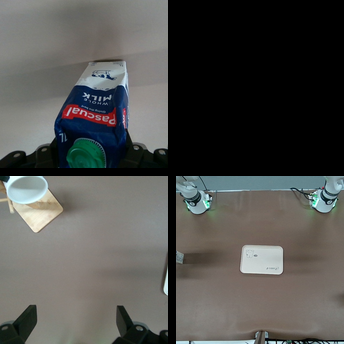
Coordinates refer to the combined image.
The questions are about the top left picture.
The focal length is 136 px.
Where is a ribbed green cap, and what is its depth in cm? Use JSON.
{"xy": [86, 153], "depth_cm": 10.5}
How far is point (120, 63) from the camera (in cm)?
25.9
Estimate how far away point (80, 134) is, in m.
0.114
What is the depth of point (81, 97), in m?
0.154
